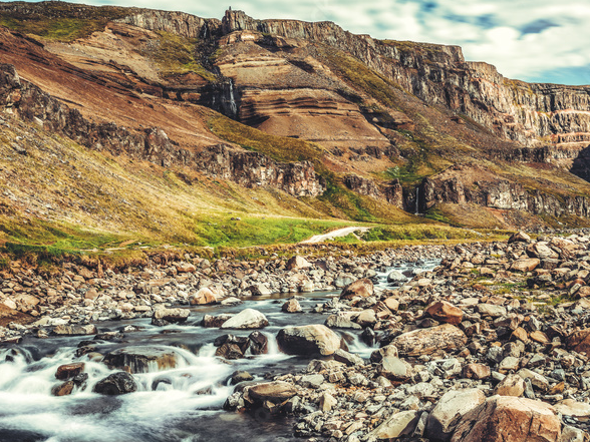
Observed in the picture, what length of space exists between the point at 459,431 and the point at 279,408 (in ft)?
20.0

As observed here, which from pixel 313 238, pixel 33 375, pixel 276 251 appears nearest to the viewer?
pixel 33 375

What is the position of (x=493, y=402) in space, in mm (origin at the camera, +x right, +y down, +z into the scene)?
(5482, 5021, 12496)

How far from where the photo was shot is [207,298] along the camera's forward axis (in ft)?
119

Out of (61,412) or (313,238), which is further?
(313,238)

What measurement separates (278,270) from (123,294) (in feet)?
62.6

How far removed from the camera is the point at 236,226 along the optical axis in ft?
230

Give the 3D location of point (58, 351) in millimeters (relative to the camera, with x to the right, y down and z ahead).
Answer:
(-10763, 6068, 22706)

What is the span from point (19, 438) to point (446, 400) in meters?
12.9

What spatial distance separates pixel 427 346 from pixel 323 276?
93.9 feet

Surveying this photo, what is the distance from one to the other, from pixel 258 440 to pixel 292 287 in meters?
28.8

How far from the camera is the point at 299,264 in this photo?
52.0 m

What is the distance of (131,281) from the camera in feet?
130

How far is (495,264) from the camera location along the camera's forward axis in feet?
125

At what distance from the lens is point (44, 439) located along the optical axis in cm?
1488

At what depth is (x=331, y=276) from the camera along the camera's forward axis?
48.4m

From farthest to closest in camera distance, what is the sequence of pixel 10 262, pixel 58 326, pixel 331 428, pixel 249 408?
1. pixel 10 262
2. pixel 58 326
3. pixel 249 408
4. pixel 331 428

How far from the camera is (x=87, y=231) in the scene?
48.3 metres

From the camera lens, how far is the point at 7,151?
53639mm

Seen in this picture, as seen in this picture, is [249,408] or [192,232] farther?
[192,232]

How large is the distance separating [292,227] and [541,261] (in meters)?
48.3

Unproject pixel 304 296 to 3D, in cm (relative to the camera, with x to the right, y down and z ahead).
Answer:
(90, 635, 3973)

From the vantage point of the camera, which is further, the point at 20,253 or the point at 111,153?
the point at 111,153
